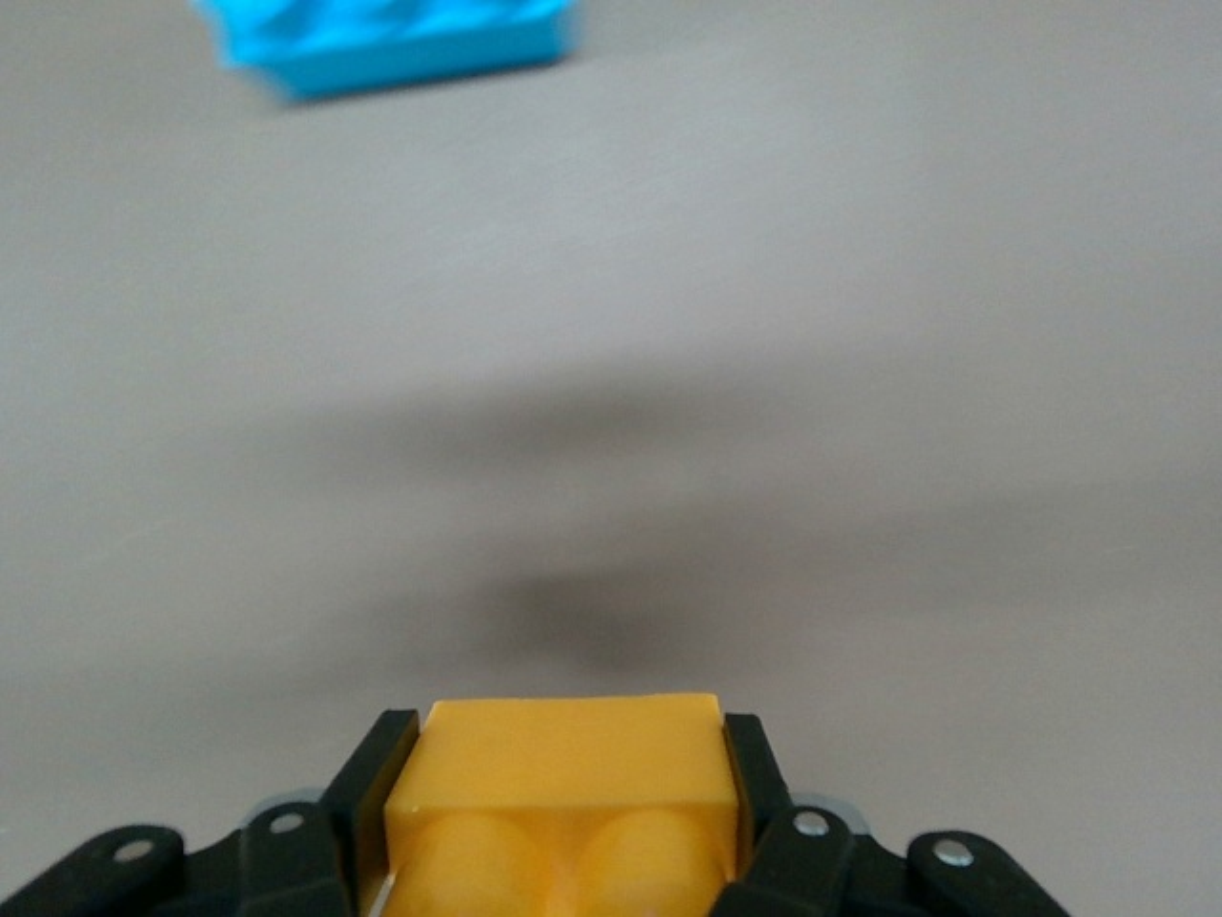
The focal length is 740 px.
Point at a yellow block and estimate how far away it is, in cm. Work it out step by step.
Pixel: (592, 807)
Edges: (386, 806), (736, 806)
Size in pixels = 736 - 386 = 350 px
True size ~ 5.9 cm
Depth = focal length * true size / size in pixels = 740 * 5.9 / 350 = 12.5 cm
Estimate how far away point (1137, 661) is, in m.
0.299
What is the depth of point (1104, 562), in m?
0.289
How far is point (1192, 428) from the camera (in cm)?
27.9
